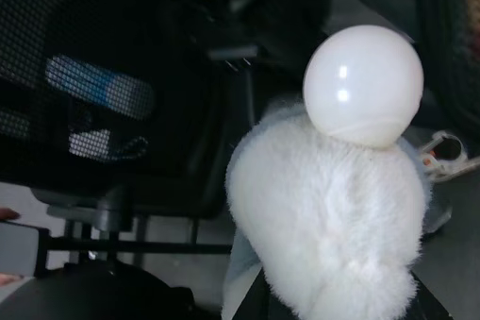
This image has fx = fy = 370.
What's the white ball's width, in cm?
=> about 2.3cm
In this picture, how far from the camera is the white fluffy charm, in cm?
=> about 6.5cm
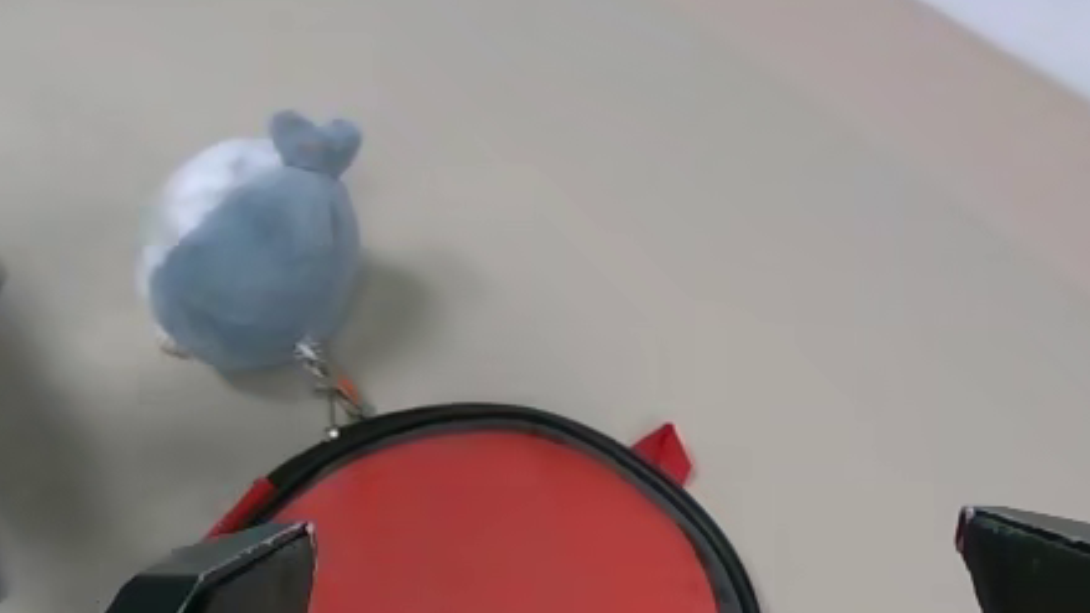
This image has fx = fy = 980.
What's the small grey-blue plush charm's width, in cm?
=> about 6.6cm
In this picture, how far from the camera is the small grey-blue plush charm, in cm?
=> about 30.2cm
